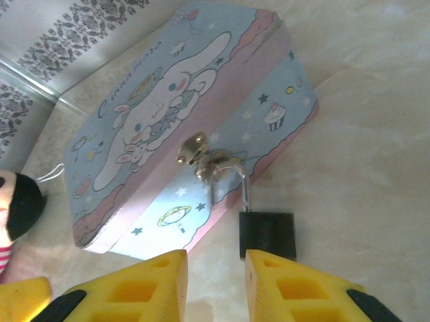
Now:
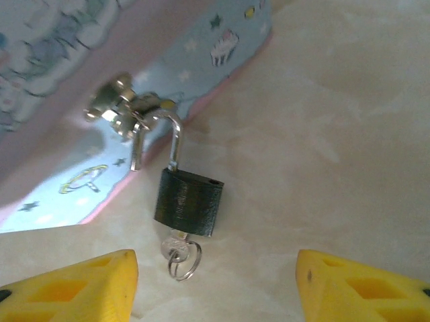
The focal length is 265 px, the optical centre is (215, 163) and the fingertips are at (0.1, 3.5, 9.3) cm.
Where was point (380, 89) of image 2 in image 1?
[417, 119]
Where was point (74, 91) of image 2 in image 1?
[171, 145]
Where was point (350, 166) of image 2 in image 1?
[402, 186]
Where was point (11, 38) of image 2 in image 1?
[143, 125]
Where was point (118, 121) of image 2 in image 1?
[198, 168]
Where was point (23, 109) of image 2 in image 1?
[143, 159]
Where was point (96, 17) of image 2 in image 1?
[187, 104]
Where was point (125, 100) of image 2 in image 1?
[202, 152]
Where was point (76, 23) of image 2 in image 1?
[177, 110]
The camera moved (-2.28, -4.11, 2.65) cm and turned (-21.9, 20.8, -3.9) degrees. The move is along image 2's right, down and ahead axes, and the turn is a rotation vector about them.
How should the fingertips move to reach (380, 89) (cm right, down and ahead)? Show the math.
In image 1: (417, 119)
Lens distortion: small
Without the rotation = (417, 119) rotated by (21.9, -20.8, 3.9) degrees = (313, 32)
Disparity in x = 313 - 380 = -67 px
Pixels from centre = 313 - 215 = 98 px
Depth = (focal length · move right - pixels from centre · move ahead) / disparity = (265 · (-2.28) - 98 · 2.65) / (-67) = (-604.2 - 259.7) / (-67) = -863.9 / (-67) = 12.9 cm
Right of the camera ≈ 8.2 cm
Down from the camera ≈ -3.7 cm
From the fingertips = (right, down, depth) - fingertips = (8.2, -3.7, 12.9) - (0.1, 3.5, 9.3) = (8.1, -7.2, 3.6) cm
Between the fingers? no
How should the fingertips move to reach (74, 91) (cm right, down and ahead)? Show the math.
In image 1: (171, 145)
Lens distortion: small
Without the rotation = (171, 145) rotated by (21.9, -20.8, 3.9) degrees = (52, 14)
Disparity in y = 14 - 91 = -77 px
Pixels from centre = 14 - 163 = -149 px
Depth = (focal length · move down - pixels from centre · move ahead) / disparity = (265 · (-4.11) - (-149) · 2.65) / (-77) = (-1089.15 - (-394.85)) / (-77) = -694.3 / (-77) = 9.0 cm
Right of the camera = (x - centre x) · depth / focal length = (74 - 215) · 9.0 / 265 = -4.8 cm
Down from the camera = (y - centre y) · depth / focal length = (91 - 163) · 9.0 / 265 = -2.4 cm
From the fingertips = (right, down, depth) - fingertips = (-4.8, -2.4, 9.0) - (0.1, 3.5, 9.3) = (-4.9, -5.9, -0.3) cm
Between the fingers? no
